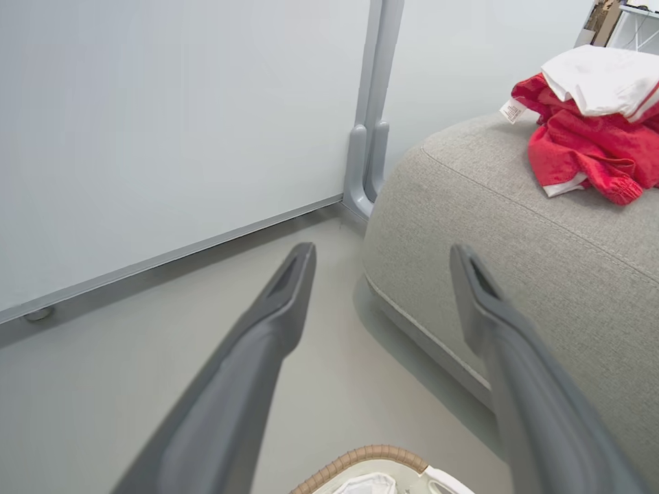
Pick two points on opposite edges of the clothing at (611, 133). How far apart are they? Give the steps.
True size: about 14.4 cm
Opposite edges: (604, 196), (621, 49)
Apparent size = sqrt((621 - 604)^2 + (196 - 49)^2) = 148 px
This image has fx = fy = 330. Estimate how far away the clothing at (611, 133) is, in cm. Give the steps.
Distance = focal length * true size / apparent size = 330 * 14.4 / 148 = 32.1 cm
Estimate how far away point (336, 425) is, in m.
0.447
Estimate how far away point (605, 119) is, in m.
0.320
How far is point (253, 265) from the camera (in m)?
0.649
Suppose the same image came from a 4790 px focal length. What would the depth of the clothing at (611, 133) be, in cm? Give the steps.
Distance = focal length * true size / apparent size = 4790 * 14.4 / 148 = 466.1 cm
